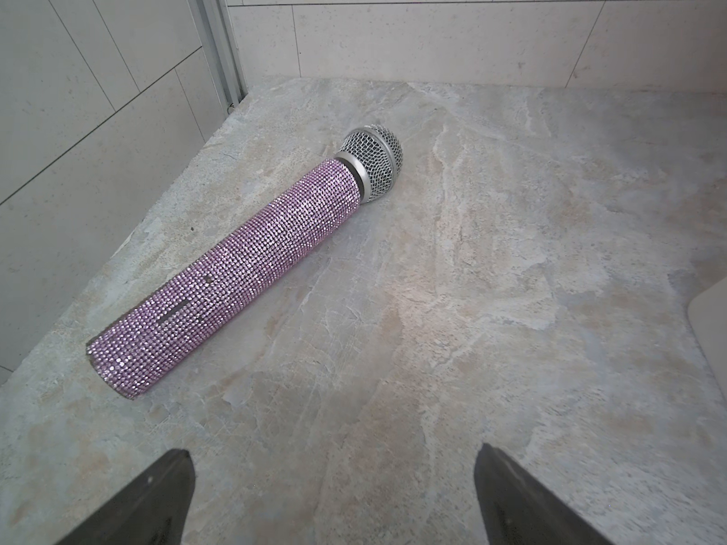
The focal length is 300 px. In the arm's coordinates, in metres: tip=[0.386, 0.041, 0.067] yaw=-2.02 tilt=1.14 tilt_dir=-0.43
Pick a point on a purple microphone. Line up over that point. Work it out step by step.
Purple microphone: at (242, 264)
Spot straight below the gripper: (343, 485)
Error right in the image ≈ -0.054 m
Error up in the image ≈ 0.099 m
Image right, in the arm's axes = (cos(yaw), sin(yaw)) = (cos(-2.02), sin(-2.02)) = (-0.434, -0.901)
Image up, in the arm's axes = (-sin(yaw), cos(yaw)) = (0.901, -0.434)
Move = error right × image right + error up × image up = -0.054 × (-0.434, -0.901) + 0.099 × (0.901, -0.434) = (0.113, 0.006) m
New position = tip + move = (0.386, 0.041) + (0.113, 0.006) = (0.499, 0.047) m
Distance to move = √(0.113² + 0.006²) = 0.113 m
Lined up before the move (within 0.02 m)? 0.113 ≥ 0.02, so no
